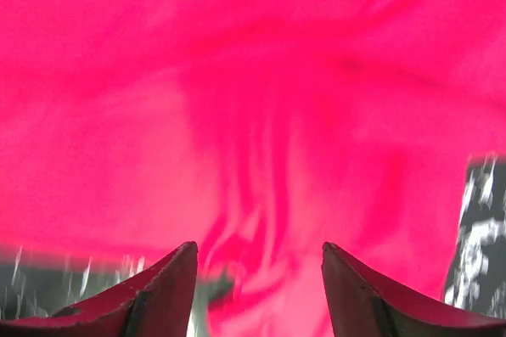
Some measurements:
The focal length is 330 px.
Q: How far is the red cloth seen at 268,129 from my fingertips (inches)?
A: 5.2 in
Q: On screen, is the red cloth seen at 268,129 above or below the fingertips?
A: above
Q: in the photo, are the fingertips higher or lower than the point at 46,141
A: lower
